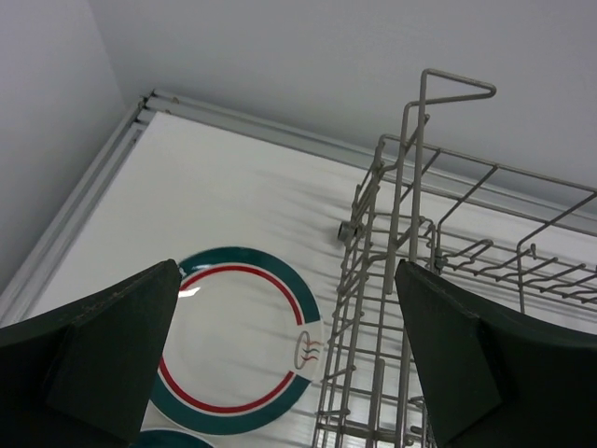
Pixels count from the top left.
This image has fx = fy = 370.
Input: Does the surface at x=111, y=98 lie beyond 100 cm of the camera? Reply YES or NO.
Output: NO
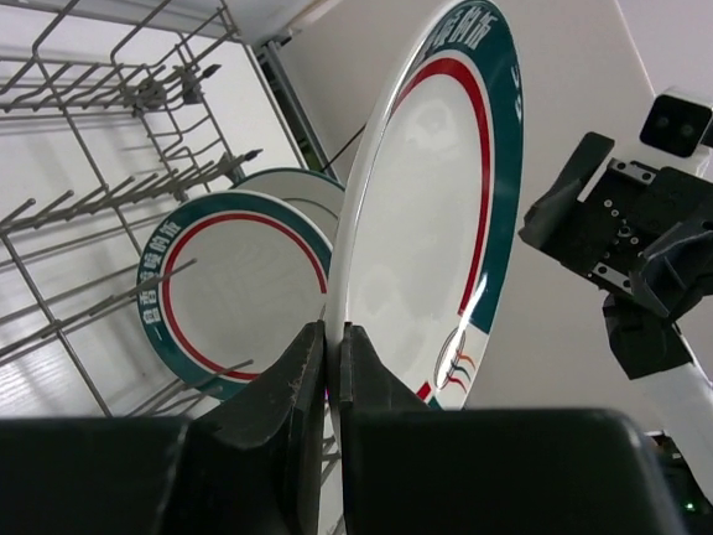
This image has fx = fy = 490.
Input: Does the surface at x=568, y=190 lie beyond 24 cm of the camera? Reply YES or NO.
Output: YES
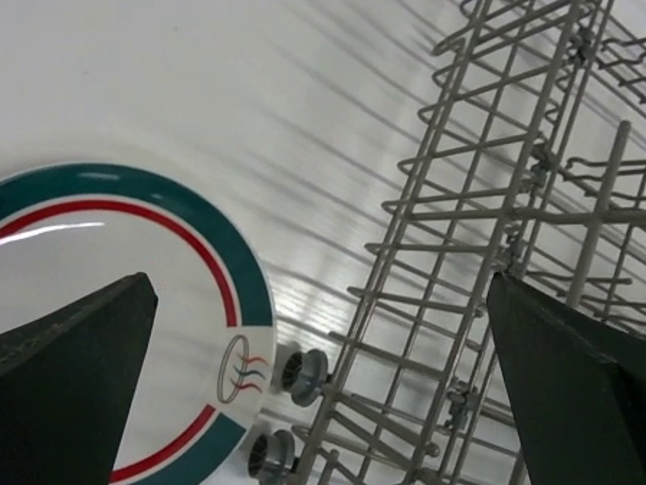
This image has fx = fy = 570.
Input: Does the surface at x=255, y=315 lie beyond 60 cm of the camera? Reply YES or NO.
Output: NO
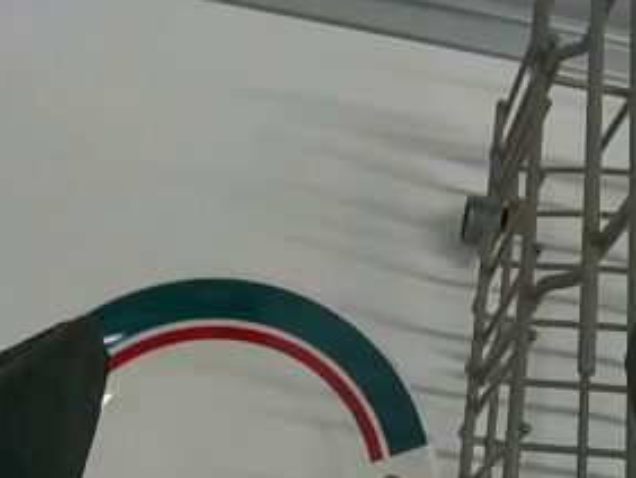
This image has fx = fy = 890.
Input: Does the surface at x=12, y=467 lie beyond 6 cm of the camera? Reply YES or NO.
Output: YES
